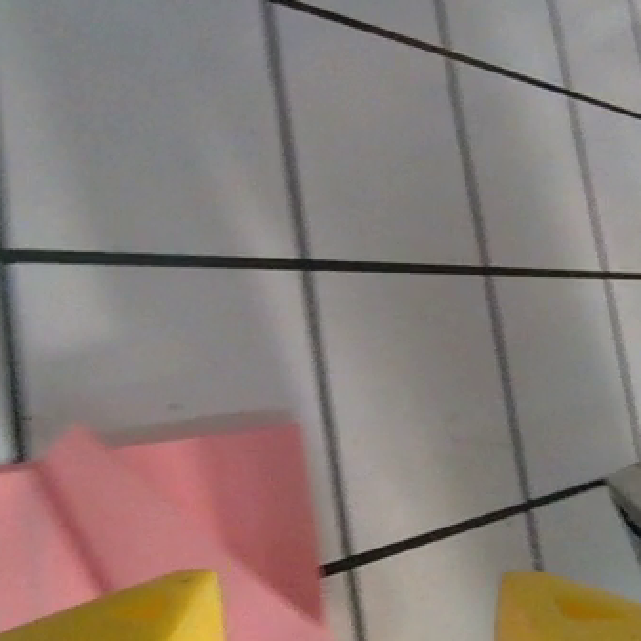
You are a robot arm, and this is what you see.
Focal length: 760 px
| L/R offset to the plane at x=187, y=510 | 4.6 centimeters to the left |
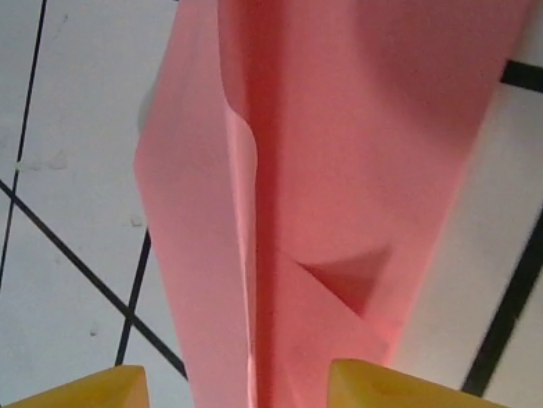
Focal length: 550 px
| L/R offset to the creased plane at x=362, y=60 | 2.7 centimeters to the right |
